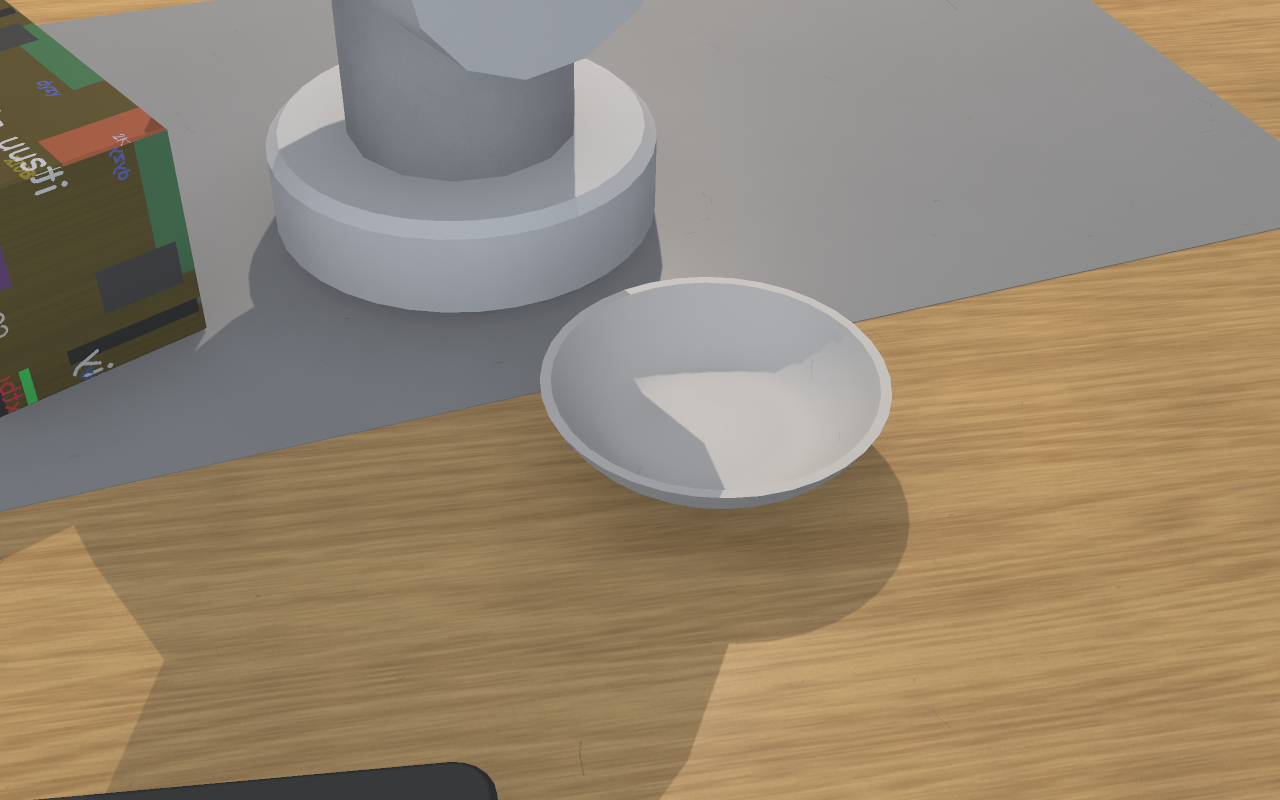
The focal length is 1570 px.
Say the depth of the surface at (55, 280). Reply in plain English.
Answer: From the viewpoint of this photo, the surface at (55, 280) is 17.3 in away.
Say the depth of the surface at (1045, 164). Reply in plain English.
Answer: From the viewpoint of this photo, the surface at (1045, 164) is 22.4 in away.
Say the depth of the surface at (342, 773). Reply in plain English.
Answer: From the viewpoint of this photo, the surface at (342, 773) is 13.7 in away.
